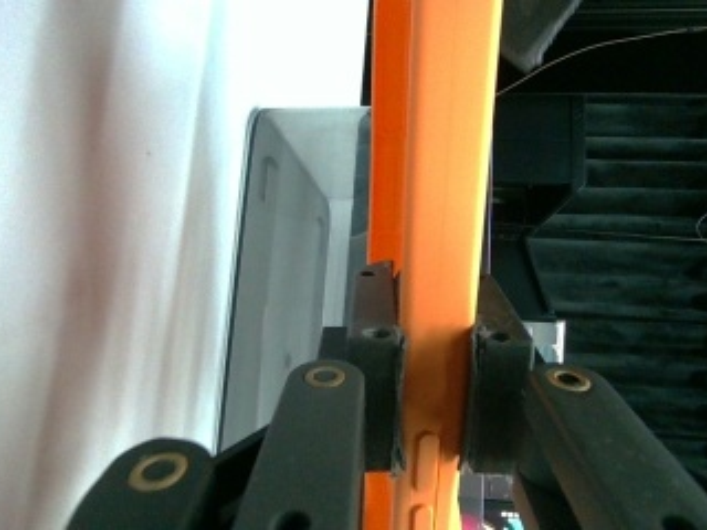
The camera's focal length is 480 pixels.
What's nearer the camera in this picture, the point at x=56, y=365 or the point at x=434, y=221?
The point at x=434, y=221.
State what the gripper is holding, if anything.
A long orange object
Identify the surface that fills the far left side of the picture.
It is a white surface with soft creases, like draped cloth.
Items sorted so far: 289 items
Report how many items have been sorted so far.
289 items
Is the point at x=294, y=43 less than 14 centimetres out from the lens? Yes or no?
No.
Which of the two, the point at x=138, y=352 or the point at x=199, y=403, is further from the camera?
The point at x=199, y=403.
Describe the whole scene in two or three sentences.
Dark gripper fingers are closed around a long, bright orange object in the middle of the view. To the left are a pale container with an open top and a white, softly creased surface. The right side is mostly dark, with a ridged surface and a thin pale line that looks like a cord.
